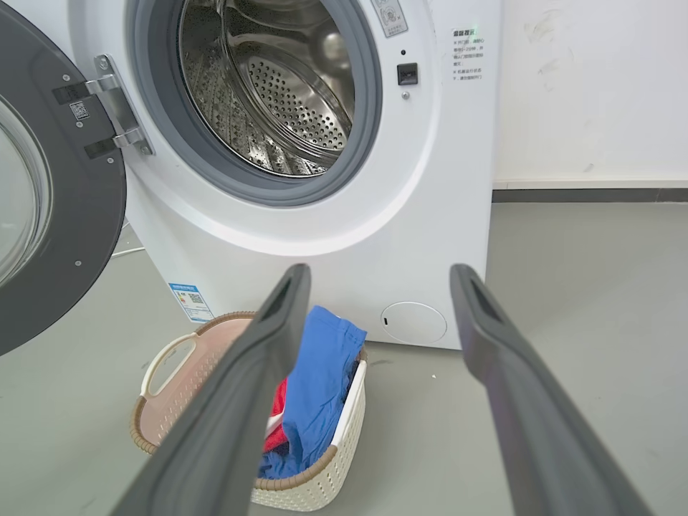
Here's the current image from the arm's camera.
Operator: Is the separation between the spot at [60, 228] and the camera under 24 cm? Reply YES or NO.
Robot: NO
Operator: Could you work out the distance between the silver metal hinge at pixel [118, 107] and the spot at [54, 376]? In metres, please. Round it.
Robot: roughly 0.63 m
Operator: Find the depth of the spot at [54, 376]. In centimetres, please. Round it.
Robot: roughly 80 cm
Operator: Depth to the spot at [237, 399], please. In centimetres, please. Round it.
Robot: roughly 7 cm
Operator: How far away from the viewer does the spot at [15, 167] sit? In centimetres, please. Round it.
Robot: roughly 44 cm
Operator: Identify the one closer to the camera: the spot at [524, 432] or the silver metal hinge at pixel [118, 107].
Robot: the spot at [524, 432]
